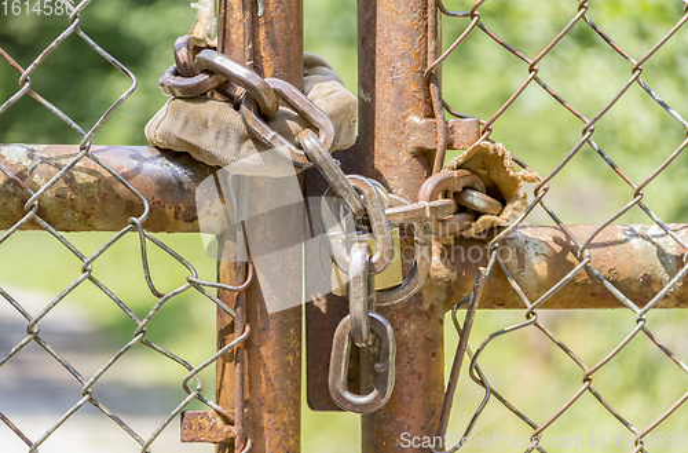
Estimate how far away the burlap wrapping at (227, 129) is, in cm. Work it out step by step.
Edges: (152, 144), (341, 81)
Physical size ≈ 10.5 cm
Size in the image = √((341 - 152)² + (144 - 81)²) = 199 px
Focal length ≈ 3130 px
Distance from the camera = focal length × physical size / size in the image = 3130 × 10.5 / 199 = 165.2 cm
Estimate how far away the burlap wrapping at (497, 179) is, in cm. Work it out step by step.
Edges: (483, 140), (506, 225)
Physical size ≈ 4.8 cm
Size in the image = √((506 - 483)² + (225 - 140)²) = 88 px
Distance from the camera = focal length × physical size / size in the image = 3130 × 4.8 / 88 = 170.7 cm
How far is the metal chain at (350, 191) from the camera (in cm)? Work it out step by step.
Edges: (183, 35), (383, 406)
Physical size ≈ 22.0 cm
Size in the image = √((383 - 183)² + (406 - 35)²) = 421 px
Distance from the camera = focal length × physical size / size in the image = 3130 × 22.0 / 421 = 163.6 cm
